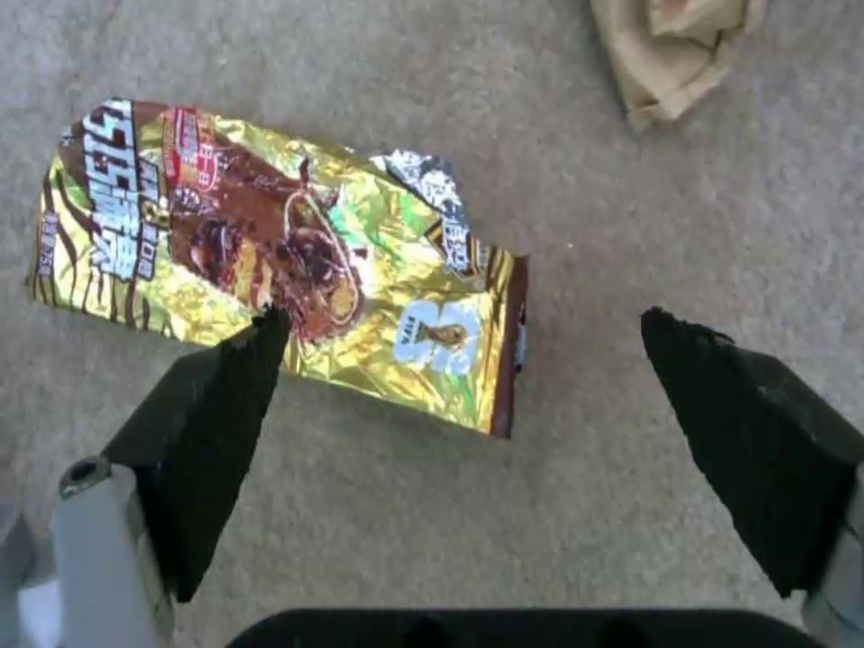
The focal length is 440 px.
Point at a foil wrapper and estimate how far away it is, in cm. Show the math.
Pixel: (280, 260)
Opposite edges: (46, 173), (525, 315)
Apparent span = √((525 − 46)² + (315 − 173)²) = 500 px
Actual span ≈ 17.9 cm
Distance = focal length × actual span / apparent span = 440 × 17.9 / 500 = 15.8 cm
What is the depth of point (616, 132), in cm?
16.5
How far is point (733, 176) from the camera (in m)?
0.16
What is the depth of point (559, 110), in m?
0.17
